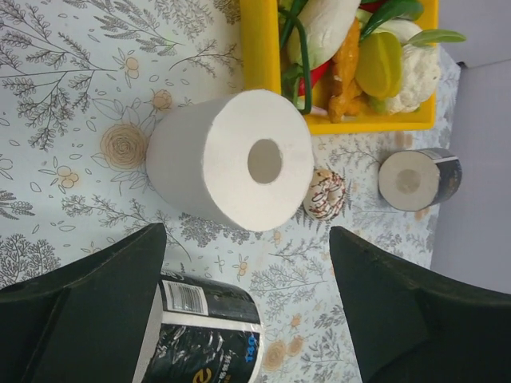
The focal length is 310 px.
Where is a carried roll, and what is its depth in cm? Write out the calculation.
Position in the image: (417, 179)
Edge pixels: (378, 184), (462, 175)
Apparent span = √((462 - 378)² + (184 - 175)²) = 84 px
True span ≈ 13.3 cm
Depth = focal length · true span / apparent span = 310 · 13.3 / 84 = 49.1 cm
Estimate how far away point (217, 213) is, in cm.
22.7
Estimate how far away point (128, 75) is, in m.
0.266
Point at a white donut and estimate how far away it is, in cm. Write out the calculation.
Position in the image: (323, 201)
Edge pixels: (317, 218), (334, 173)
Apparent span = √((334 - 317)² + (218 - 173)²) = 48 px
True span ≈ 6.3 cm
Depth = focal length · true span / apparent span = 310 · 6.3 / 48 = 40.7 cm
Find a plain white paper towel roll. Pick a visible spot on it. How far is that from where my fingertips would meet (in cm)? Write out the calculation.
Where the fingertips would meet: at (246, 232), depth ≈ 14.9 cm
Plain white paper towel roll: at (231, 159), depth ≈ 21.9 cm
Forward = object depth - fingertip depth = 21.9 - 14.9 = 7.0 cm
Right of the fingertips ≈ -1.1 cm
Down from the fingertips ≈ -4.3 cm
Straight-line distance = √(forward² + right² + down²) = √(7.0² + (-1.1)² + (-4.3)²) = 8.3 cm
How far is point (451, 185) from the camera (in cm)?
49.7
